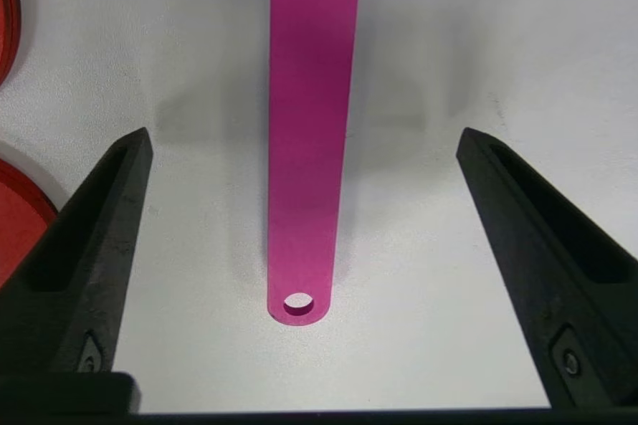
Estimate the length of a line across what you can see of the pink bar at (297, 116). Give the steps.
Physical size ≈ 2.0 cm
Edges: (269, 115), (347, 118)
Apparent size = sqrt((347 - 269)^2 + (118 - 115)^2) = 78 px
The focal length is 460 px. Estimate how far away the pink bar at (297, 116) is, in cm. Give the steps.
Depth = focal length * physical size / apparent size = 460 * 2.0 / 78 = 11.8 cm
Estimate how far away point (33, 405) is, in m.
0.06
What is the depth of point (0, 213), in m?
0.13
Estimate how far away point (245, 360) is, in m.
0.17
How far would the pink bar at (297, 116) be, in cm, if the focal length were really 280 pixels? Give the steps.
Depth = focal length * physical size / apparent size = 280 * 2.0 / 78 = 7.2 cm
